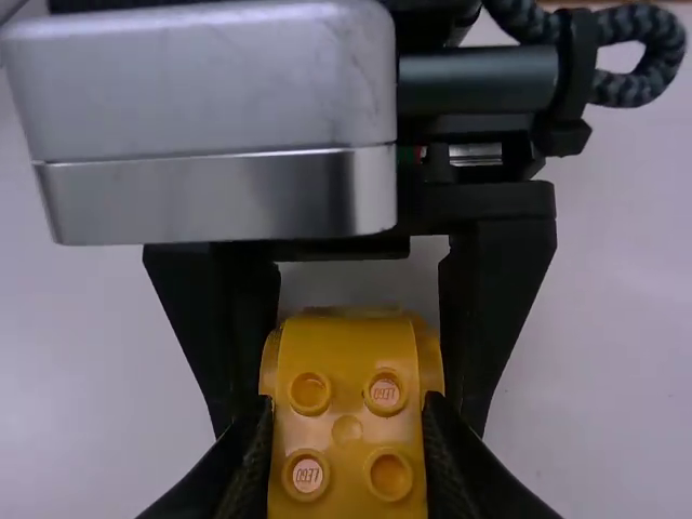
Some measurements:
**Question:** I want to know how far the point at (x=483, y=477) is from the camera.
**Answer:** Approx. 6.1 cm.

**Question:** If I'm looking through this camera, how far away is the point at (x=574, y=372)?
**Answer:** Approx. 15.3 cm.

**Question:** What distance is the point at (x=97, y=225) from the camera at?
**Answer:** Approx. 6.5 cm.

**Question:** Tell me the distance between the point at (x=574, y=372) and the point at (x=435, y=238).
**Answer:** Approx. 7.6 cm.

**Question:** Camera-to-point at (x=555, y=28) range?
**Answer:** Approx. 7.6 cm.

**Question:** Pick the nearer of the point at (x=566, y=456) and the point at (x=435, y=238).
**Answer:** The point at (x=566, y=456).

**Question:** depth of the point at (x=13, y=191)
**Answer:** Approx. 22.0 cm.

